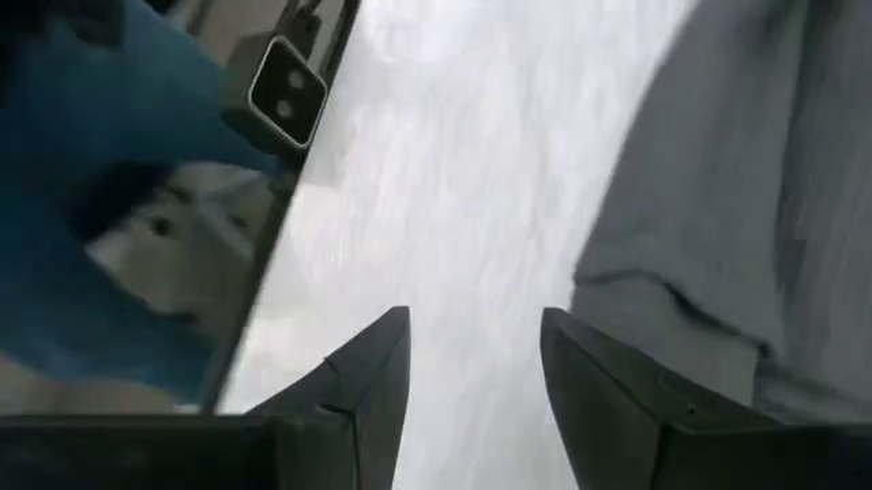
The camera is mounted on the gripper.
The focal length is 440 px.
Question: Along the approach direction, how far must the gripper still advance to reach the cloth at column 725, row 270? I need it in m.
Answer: 0.042 m more.

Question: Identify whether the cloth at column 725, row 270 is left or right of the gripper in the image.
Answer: Should be right.

